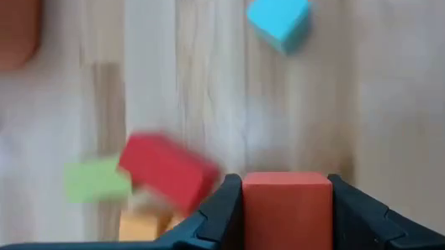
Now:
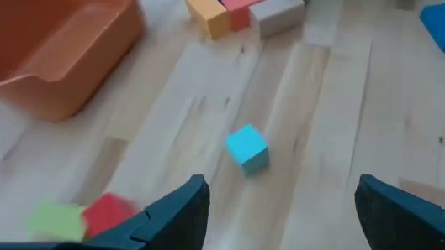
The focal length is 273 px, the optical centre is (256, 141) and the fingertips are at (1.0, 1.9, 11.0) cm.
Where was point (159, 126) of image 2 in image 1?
[147, 28]
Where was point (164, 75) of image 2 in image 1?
out of view
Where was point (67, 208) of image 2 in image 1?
[98, 164]
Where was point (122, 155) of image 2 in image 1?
[122, 79]
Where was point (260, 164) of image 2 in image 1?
[301, 31]
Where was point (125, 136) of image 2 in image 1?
[113, 56]
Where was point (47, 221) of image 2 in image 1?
[87, 182]
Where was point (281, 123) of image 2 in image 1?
out of view
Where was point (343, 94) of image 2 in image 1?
out of view
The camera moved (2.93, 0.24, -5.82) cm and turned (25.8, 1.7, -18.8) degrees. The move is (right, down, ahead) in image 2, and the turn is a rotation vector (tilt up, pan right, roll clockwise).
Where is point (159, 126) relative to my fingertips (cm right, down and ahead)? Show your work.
Match in image 1: (147, 28)
Lens distortion: small
With the camera's turn undone = (147, 28) rotated by (-25.8, -1.7, 18.8) degrees = (168, 127)
Parallax in x = 168 − 159 = 9 px, too small to triangulate
Estimated depth ≈ 29.4 cm
Right of the camera = (x − centre x) × depth / focal length = (159 − 256) × 29.4 / 273 = -10.4 cm
Down from the camera = (y − centre y) × depth / focal length = (126 − 141) × 29.4 / 273 = -1.6 cm
Offset = (right, down, depth) − fingertips = (-10.4, -1.6, 29.4) − (1.0, 1.9, 11.0) = (-11.4, -3.5, 18.4) cm
Is that point where the fingertips would close? no
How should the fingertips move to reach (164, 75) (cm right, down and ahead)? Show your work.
Match in image 1: out of view, so can't triangulate
Estimated depth ≈ 32.7 cm
Right of the camera = (x − centre x) × depth / focal length = (164 − 256) × 32.7 / 273 = -11.0 cm
Down from the camera = (y − centre y) × depth / focal length = (75 − 141) × 32.7 / 273 = -7.9 cm
Offset = (right, down, depth) − fingertips = (-11.0, -7.9, 32.7) − (1.0, 1.9, 11.0) = (-12.0, -9.8, 21.7) cm
Is that point where the fingertips would close? no
